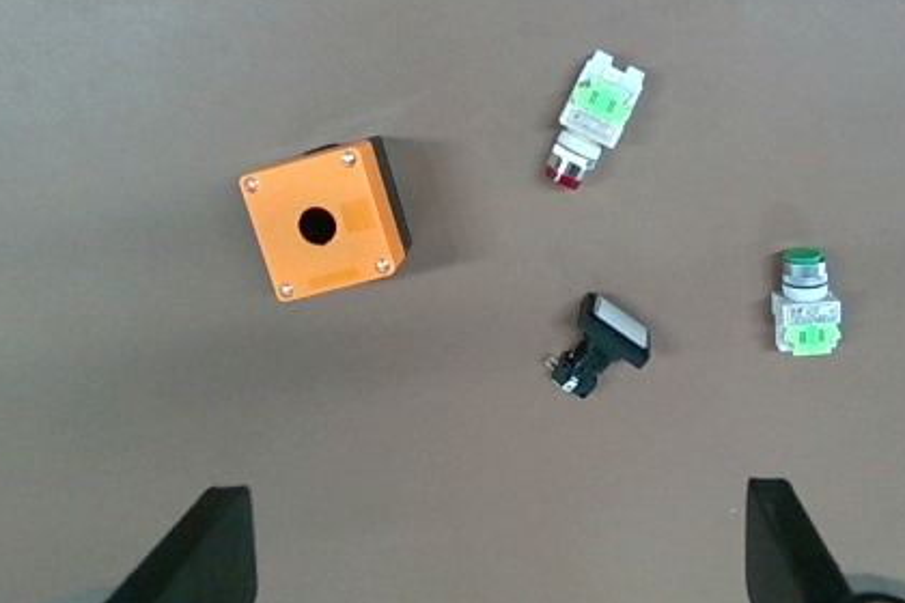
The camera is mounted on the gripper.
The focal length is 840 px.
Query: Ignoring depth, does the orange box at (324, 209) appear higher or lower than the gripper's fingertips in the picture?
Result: higher
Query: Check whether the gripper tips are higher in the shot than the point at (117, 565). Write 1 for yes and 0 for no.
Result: 1
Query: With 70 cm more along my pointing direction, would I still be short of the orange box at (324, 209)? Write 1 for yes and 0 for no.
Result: 0
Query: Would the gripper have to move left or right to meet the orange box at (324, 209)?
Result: left
